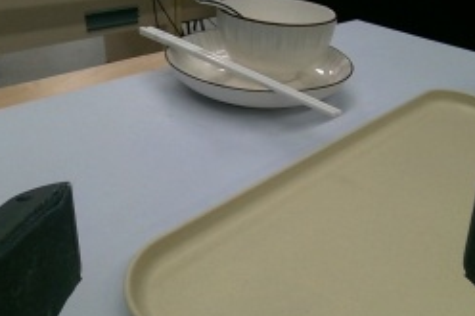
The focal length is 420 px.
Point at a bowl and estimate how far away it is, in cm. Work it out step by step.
Location: (276, 39)
Opposite edges: (216, 21), (326, 49)
Apparent size = sqrt((326 - 216)**2 + (49 - 21)**2) = 114 px
Actual size ~ 10.5 cm
Distance = focal length * actual size / apparent size = 420 * 10.5 / 114 = 38.7 cm
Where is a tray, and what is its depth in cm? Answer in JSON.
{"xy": [305, 301], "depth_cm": 19.3}
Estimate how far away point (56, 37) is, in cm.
134.3
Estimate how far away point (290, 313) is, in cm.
18.8
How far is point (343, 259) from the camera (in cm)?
21.8
